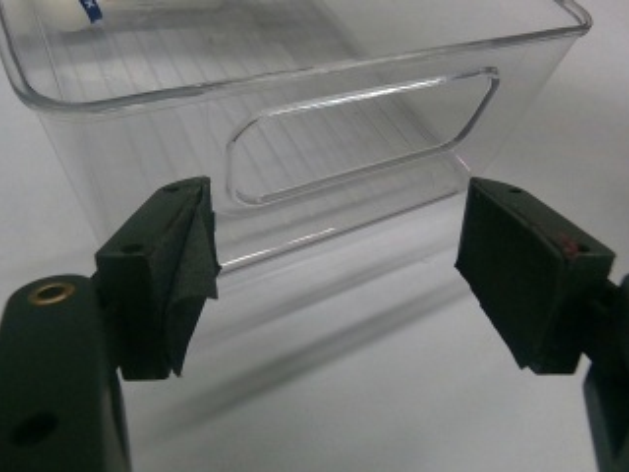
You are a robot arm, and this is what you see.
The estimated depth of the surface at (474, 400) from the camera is 0.14 meters.
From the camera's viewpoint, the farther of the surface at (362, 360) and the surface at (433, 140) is the surface at (433, 140).
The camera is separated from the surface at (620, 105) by 0.26 meters.
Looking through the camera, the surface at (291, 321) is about 0.15 meters away.
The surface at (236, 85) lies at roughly 0.08 meters from the camera.
